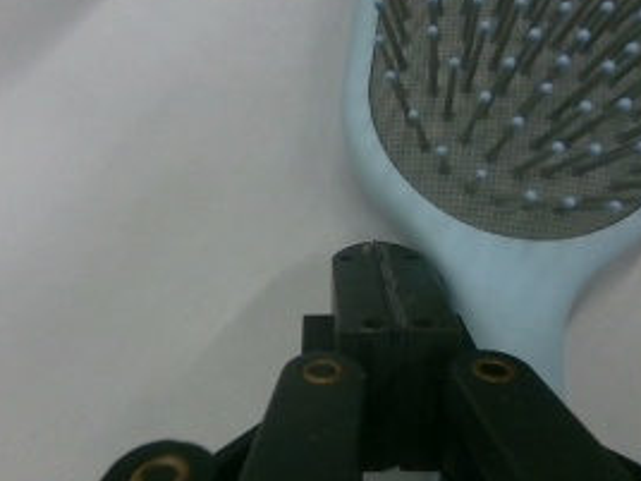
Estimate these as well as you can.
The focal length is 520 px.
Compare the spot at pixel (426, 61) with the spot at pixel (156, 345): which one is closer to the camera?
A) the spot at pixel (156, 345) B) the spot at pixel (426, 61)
B
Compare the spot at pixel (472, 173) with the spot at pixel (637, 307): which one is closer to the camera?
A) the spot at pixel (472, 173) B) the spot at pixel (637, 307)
A
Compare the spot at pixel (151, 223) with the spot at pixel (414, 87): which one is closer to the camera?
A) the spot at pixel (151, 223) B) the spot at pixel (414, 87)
B
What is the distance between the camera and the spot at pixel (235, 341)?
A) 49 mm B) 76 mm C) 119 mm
C
